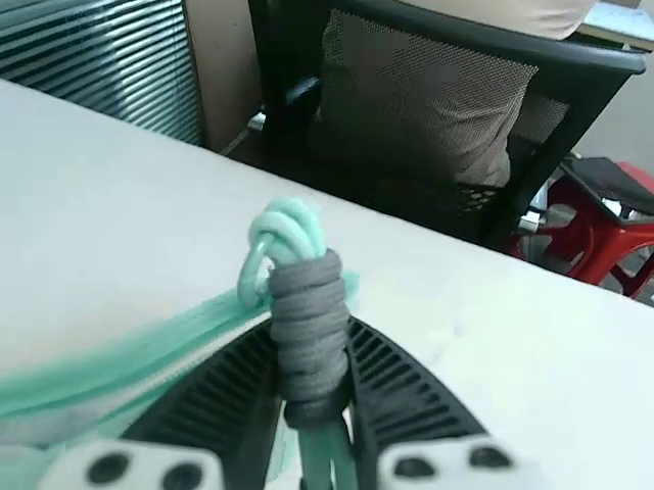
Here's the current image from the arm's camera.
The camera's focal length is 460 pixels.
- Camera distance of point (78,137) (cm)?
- 49.5 centimeters
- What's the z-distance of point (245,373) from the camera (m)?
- 0.105 meters
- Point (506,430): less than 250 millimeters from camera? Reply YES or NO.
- NO
